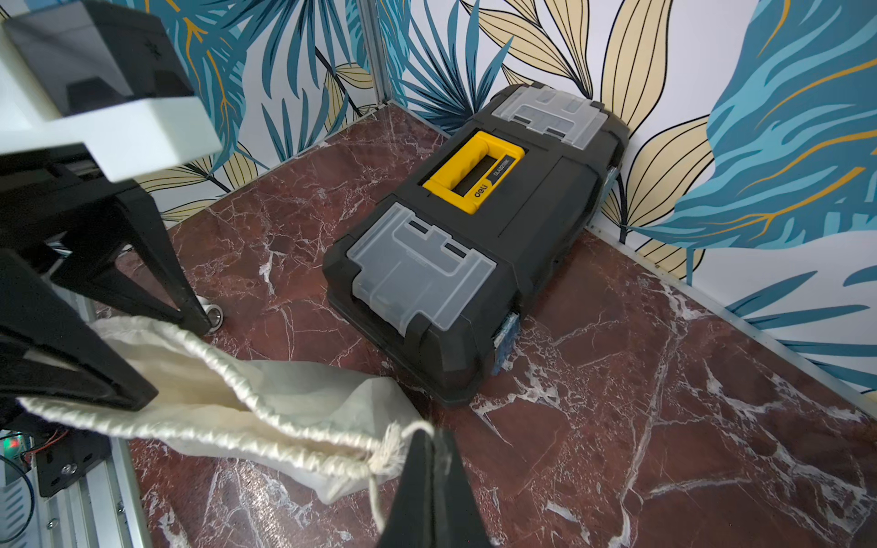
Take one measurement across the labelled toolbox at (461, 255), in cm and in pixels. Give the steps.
Actual size ~ 40.7 cm
Edge pixels: (379, 347), (598, 103)
Apparent size = sqrt((598 - 379)**2 + (347 - 103)**2) = 328 px
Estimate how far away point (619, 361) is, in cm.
42.0
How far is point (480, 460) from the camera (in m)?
0.371
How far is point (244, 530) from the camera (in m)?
0.350
